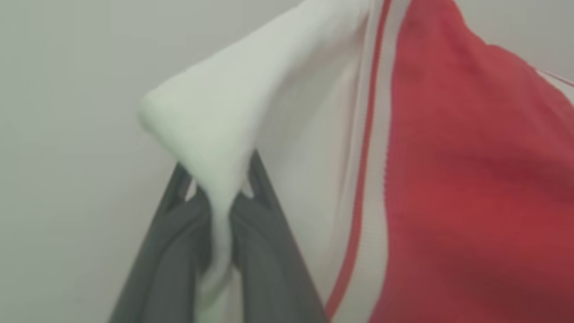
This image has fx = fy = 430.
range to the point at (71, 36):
20 cm
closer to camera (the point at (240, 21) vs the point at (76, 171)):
the point at (76, 171)
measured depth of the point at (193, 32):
23 cm
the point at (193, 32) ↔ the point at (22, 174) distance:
12 cm
